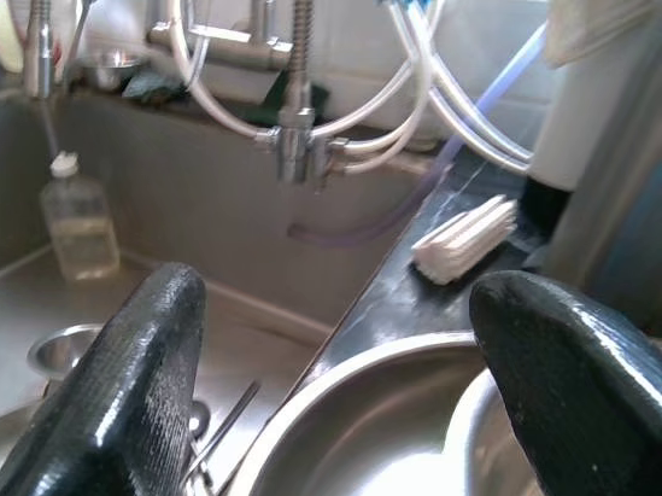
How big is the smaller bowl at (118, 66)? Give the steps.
Real size: about 7.5 cm
Edge pixels: (85, 78), (144, 58)
Size in the image = sqrt((144 - 85)^2 + (78 - 58)^2) = 62 px
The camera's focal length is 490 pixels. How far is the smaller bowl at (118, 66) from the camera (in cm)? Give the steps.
Depth = focal length * real size / size in the image = 490 * 7.5 / 62 = 59.3 cm
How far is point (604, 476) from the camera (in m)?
0.064
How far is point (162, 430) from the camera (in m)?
0.066
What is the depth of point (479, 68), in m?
0.399
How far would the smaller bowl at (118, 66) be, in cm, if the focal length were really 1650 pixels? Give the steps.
Depth = focal length * real size / size in the image = 1650 * 7.5 / 62 = 199.6 cm
